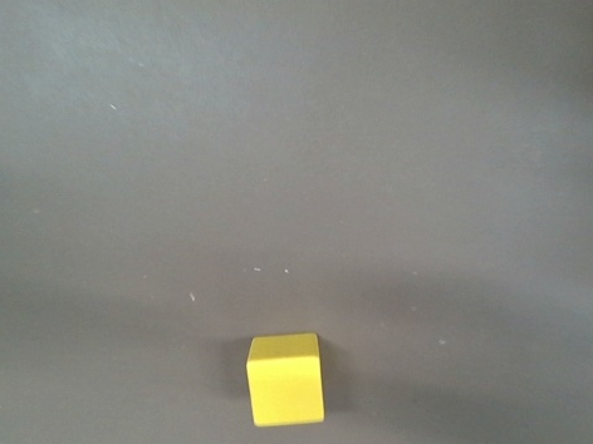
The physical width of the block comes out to 2.0 inches.
